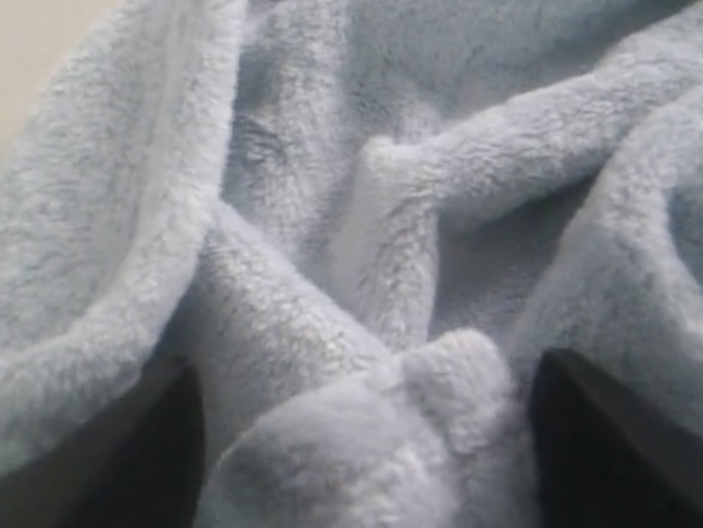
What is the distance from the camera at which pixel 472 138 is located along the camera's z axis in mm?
134

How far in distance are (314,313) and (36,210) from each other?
0.06 m

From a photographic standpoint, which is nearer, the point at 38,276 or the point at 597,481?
the point at 597,481

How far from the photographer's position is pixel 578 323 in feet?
0.38

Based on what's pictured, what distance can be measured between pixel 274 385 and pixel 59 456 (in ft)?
0.12

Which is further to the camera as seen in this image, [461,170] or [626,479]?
[461,170]

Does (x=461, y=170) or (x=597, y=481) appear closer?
(x=597, y=481)

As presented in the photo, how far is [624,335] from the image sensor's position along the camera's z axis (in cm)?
11.1

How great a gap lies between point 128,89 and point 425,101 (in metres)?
0.06

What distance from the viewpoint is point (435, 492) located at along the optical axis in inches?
3.99

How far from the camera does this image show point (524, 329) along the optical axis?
0.406 feet

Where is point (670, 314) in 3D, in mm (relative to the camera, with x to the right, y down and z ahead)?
(48, 8, 107)

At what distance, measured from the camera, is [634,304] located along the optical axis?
110 millimetres

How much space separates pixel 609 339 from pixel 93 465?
0.08 meters

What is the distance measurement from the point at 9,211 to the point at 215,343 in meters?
0.05

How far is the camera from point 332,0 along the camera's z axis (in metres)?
0.15

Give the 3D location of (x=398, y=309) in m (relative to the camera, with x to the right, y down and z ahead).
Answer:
(0.008, 0.008, 0.125)

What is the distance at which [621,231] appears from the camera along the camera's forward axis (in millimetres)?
114

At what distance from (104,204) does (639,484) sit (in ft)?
0.33

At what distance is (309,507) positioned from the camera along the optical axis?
0.10 metres

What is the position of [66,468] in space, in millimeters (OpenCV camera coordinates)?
(-31, 22, 79)
